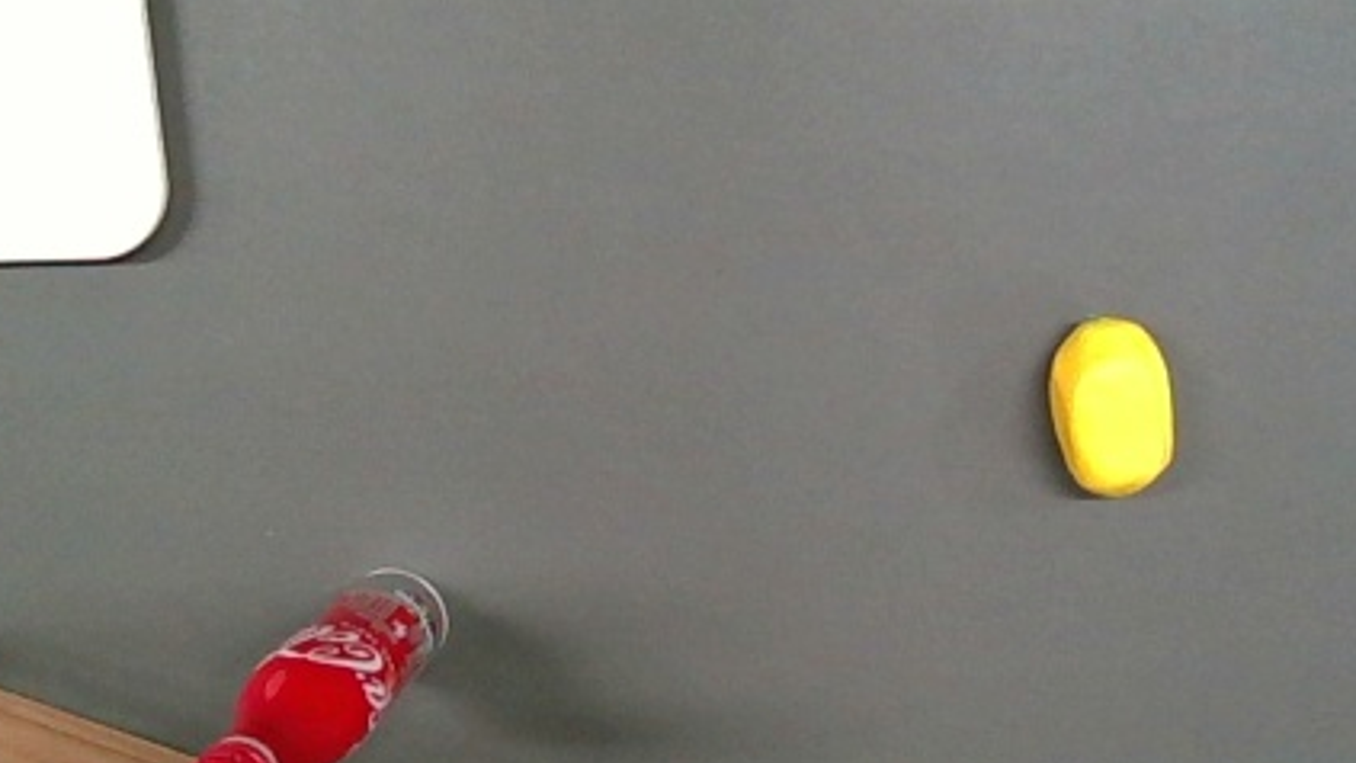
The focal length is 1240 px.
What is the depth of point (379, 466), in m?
0.597
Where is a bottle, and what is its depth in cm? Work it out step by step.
Pixel: (318, 690)
Edge pixels: (268, 658), (356, 746)
Size in the image = √((356 − 268)² + (746 − 658)²) = 124 px
Actual size ≈ 5.1 cm
Distance = focal length × actual size / size in the image = 1240 × 5.1 / 124 = 51.0 cm
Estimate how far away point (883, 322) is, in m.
0.580
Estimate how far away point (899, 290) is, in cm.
57.8
